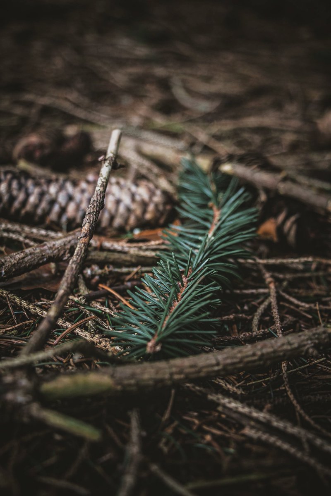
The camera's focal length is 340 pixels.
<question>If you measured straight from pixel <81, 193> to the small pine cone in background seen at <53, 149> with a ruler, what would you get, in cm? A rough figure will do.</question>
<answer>Somewhere around 7 centimetres.</answer>
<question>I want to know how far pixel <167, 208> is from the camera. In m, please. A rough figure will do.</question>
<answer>Approximately 0.20 metres.</answer>
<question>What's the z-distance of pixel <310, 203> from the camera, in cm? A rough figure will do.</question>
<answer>It's 20 centimetres away.</answer>
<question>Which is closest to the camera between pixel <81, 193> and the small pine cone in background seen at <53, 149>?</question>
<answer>Pixel <81, 193>, it seems.</answer>
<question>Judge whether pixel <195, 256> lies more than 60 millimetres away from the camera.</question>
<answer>yes</answer>
